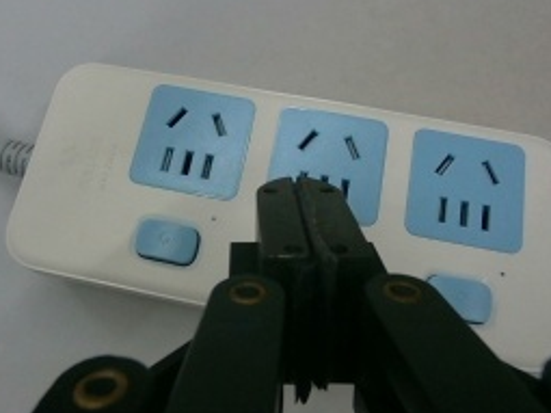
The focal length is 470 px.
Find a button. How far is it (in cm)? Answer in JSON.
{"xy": [167, 238], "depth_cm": 14.0}
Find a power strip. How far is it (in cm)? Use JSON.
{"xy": [160, 150], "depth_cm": 15.0}
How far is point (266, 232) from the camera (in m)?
0.09
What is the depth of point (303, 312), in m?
0.08
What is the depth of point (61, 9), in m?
0.20
